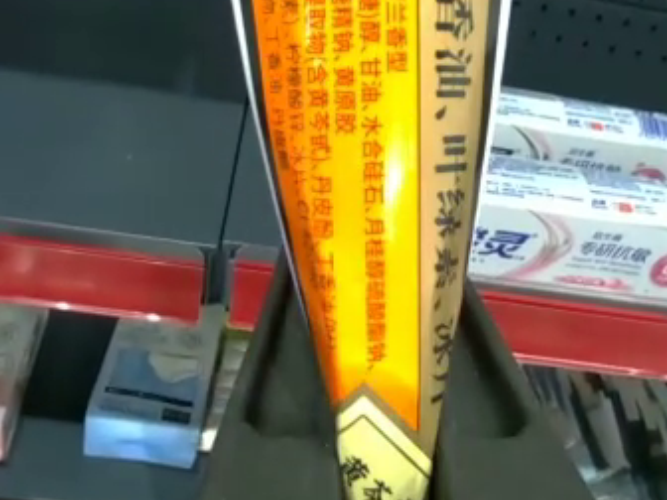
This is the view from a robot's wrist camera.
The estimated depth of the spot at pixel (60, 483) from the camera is 26.2 in.
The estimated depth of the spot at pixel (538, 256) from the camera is 14.1 in.
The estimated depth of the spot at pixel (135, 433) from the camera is 26.7 in.
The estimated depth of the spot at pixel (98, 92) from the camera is 17.4 in.
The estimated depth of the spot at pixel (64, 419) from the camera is 28.1 in.
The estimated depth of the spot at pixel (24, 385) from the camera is 28.1 in.
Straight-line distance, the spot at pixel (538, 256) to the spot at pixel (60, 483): 22.0 in.
